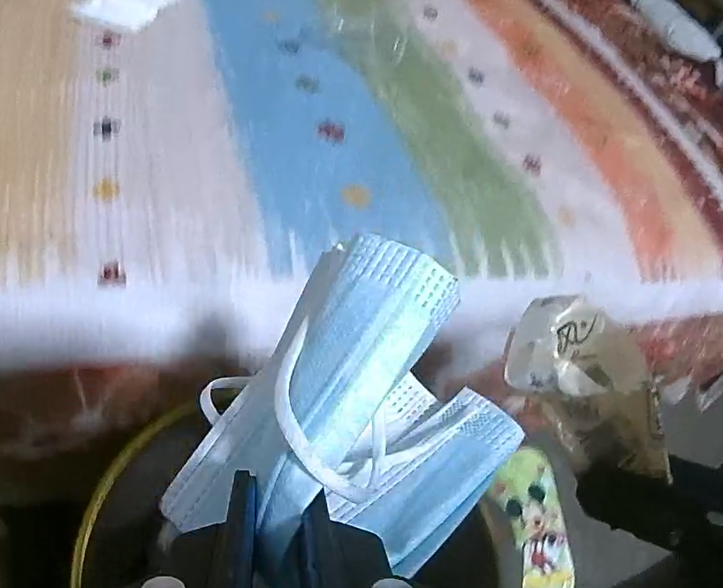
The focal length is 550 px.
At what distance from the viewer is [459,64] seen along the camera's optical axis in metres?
0.501

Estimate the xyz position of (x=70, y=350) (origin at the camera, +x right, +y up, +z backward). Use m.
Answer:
(-0.135, -0.024, -0.226)

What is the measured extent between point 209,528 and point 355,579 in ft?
0.099

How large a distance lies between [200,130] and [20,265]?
5.57 inches

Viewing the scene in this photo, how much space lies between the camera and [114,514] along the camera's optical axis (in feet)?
0.772

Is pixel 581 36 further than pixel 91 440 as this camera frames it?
Yes

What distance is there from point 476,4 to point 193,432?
632 millimetres

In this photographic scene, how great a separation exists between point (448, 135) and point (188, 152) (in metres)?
0.205

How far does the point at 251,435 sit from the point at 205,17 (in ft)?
1.324

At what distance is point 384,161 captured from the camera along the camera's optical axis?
0.357 metres

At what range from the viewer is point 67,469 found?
0.918 ft

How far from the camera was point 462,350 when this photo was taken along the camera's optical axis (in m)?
0.357

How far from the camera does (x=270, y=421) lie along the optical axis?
113 mm

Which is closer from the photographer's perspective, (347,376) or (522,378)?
(347,376)

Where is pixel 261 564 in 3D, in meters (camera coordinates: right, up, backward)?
(-0.020, -0.056, -0.101)

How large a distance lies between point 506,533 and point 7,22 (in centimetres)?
70.1

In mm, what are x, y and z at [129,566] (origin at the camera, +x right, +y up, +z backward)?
(-115, -137, -231)

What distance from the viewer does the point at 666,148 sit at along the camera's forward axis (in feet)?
1.967

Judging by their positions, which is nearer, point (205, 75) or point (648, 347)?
point (205, 75)

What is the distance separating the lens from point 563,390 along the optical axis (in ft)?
0.498

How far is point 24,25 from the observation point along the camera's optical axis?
0.331 m

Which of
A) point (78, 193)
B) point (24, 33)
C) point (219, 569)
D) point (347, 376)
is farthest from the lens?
point (24, 33)

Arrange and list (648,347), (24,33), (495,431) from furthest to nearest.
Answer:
(648,347) → (24,33) → (495,431)
